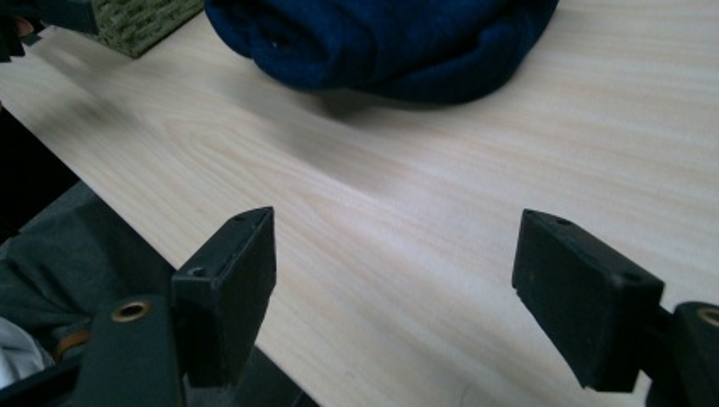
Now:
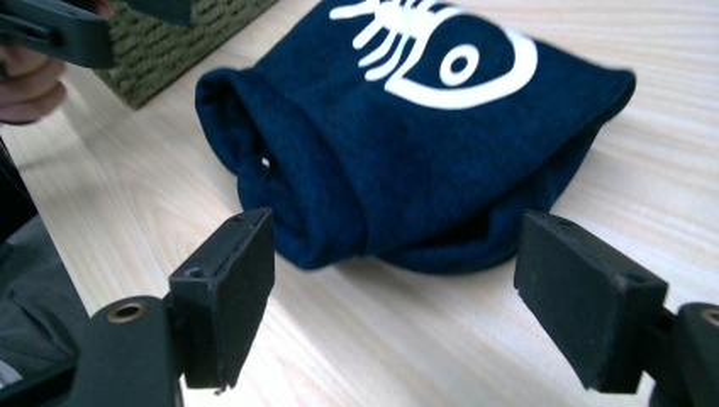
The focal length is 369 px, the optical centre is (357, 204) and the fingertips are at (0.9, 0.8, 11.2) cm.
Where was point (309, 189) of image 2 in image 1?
[322, 18]
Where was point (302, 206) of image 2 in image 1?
[318, 32]
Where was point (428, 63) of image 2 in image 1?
out of view
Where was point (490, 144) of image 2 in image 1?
out of view
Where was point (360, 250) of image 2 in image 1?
[371, 64]
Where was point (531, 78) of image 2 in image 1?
out of view
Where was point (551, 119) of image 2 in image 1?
out of view
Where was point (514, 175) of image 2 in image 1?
[498, 1]
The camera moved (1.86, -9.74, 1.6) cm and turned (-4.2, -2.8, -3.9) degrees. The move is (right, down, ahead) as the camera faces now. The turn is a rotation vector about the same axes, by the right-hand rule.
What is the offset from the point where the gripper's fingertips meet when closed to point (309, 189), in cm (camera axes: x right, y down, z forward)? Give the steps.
Match in image 1: (322, 18)
Lens distortion: small
With the camera's turn undone = (322, 18) rotated by (4.2, 2.8, 3.9) degrees = (353, -18)
Disparity in y = -18 − 189 = -207 px
Pixels from centre = -18 − 204 = -222 px
Depth = (focal length × move down − pixels from centre × move ahead) ÷ disparity = (369 × (-9.74) − (-222) × 1.6) ÷ (-207) = (-3594.06 − (-355.2)) ÷ (-207) = -3238.86 ÷ (-207) = 15.6 cm
Right of the camera = (x − centre x) × depth ÷ focal length = (309 − 357) × 15.6 ÷ 369 = -2.0 cm
Down from the camera = (y − centre y) × depth ÷ focal length = (189 − 204) × 15.6 ÷ 369 = -0.6 cm
From the fingertips = (right, down, depth) − fingertips = (-2.0, -0.6, 15.6) − (0.9, 0.8, 11.2) = (-2.9, -1.4, 4.4) cm
Between the fingers? no
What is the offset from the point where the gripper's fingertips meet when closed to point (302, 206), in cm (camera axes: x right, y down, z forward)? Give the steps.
Match in image 1: (318, 32)
Lens distortion: small
With the camera's turn undone = (318, 32) rotated by (4.2, 2.8, 3.9) degrees = (348, -3)
Disparity in y = -3 − 206 = -209 px
Pixels from centre = -3 − 204 = -207 px
Depth = (focal length × move down − pixels from centre × move ahead) ÷ disparity = (369 × (-9.74) − (-207) × 1.6) ÷ (-209) = (-3594.06 − (-331.2)) ÷ (-209) = -3262.86 ÷ (-209) = 15.6 cm
Right of the camera = (x − centre x) × depth ÷ focal length = (302 − 357) × 15.6 ÷ 369 = -2.3 cm
Down from the camera = (y − centre y) × depth ÷ focal length = (206 − 204) × 15.6 ÷ 369 = 0.1 cm
From the fingertips = (right, down, depth) − fingertips = (-2.3, 0.1, 15.6) − (0.9, 0.8, 11.2) = (-3.2, -0.7, 4.4) cm
Between the fingers? no
